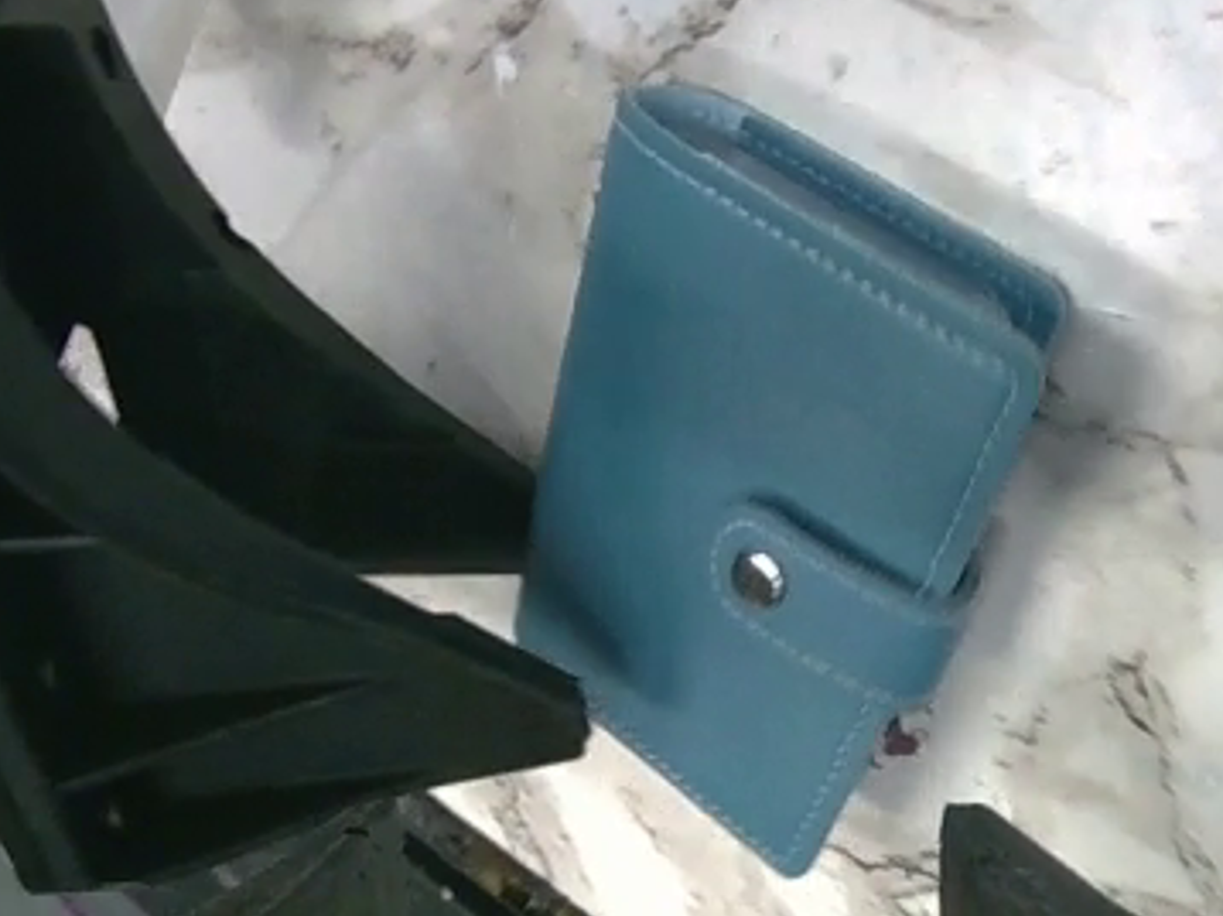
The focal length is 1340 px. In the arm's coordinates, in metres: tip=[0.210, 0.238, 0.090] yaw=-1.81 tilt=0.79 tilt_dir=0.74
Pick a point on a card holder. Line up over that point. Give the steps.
Card holder: pixel (804, 357)
Going straight down, the gripper lands at: (966, 640)
Offset right in the picture ≈ -0.025 m
Offset up in the picture ≈ 0.038 m
Picture right, in the arm's axes = (cos(yaw), sin(yaw)) = (cos(-1.81), sin(-1.81)) = (-0.237, -0.972)
Picture up, in the arm's axes = (-sin(yaw), cos(yaw)) = (0.972, -0.237)
Move = offset right × picture right + offset up × picture up = -0.025 × (-0.237, -0.972) + 0.038 × (0.972, -0.237) = (0.043, 0.015) m
Target = tip + move = (0.210, 0.238) + (0.043, 0.015) = (0.253, 0.253) m
Distance to move = √(0.043² + 0.015²) = 0.046 m
Already lined up (within 0.02 m)? 0.046 ≥ 0.02, so no
